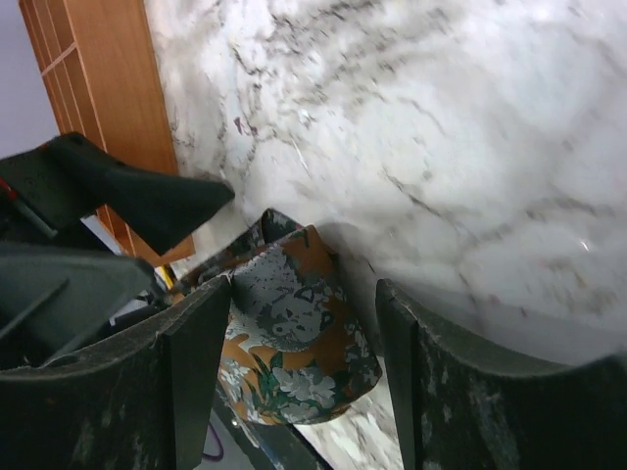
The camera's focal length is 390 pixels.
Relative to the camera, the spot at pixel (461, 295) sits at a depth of 0.122 m.
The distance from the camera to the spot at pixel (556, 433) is 0.044 m.
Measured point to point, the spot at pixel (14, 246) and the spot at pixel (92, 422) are 0.133 m apart.
